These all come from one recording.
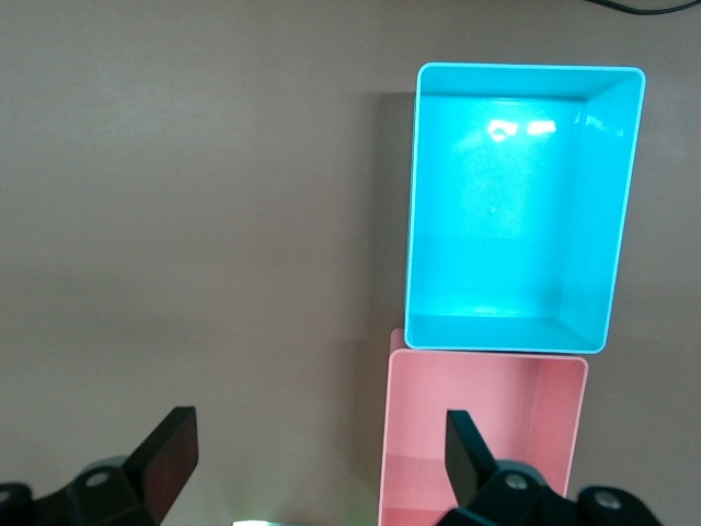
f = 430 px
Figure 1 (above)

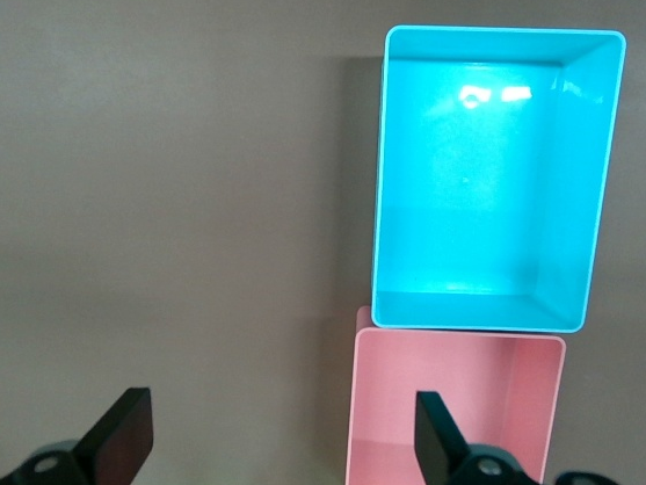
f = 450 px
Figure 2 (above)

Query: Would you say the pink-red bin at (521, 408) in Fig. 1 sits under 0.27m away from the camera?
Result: No
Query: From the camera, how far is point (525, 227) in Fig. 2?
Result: Approximately 0.582m
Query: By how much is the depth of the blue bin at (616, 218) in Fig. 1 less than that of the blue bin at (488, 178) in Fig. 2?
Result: 0.098m
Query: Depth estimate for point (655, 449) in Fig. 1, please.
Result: Approximately 0.634m
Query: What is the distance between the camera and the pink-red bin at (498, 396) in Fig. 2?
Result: Approximately 0.629m
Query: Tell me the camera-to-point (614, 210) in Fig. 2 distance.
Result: Approximately 0.575m
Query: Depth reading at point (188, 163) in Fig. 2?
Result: Approximately 0.567m
